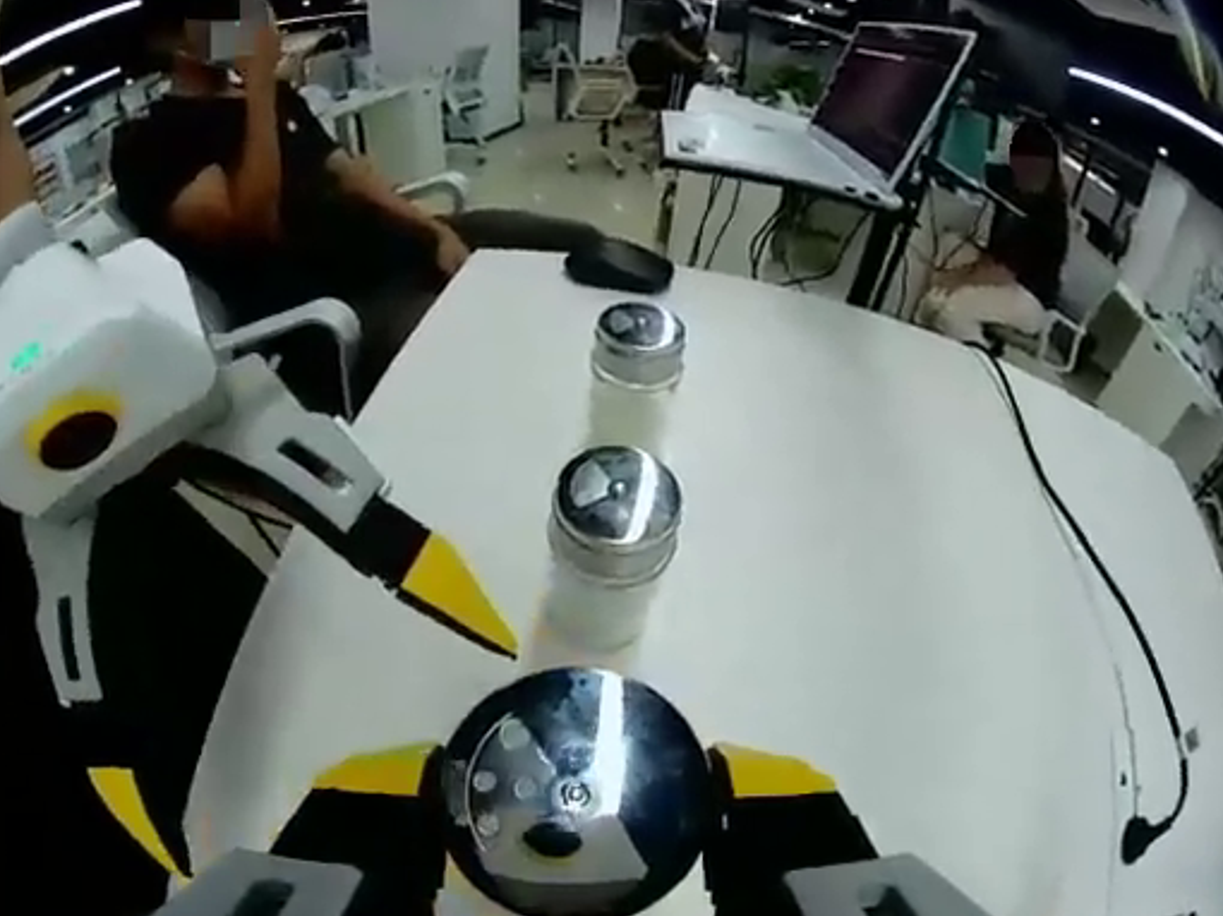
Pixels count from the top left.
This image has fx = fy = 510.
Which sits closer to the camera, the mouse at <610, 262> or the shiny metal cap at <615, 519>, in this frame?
The shiny metal cap.
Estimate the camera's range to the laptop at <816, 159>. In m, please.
0.439 m.
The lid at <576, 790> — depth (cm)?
9.1 cm.
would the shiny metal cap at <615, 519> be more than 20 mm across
Yes.
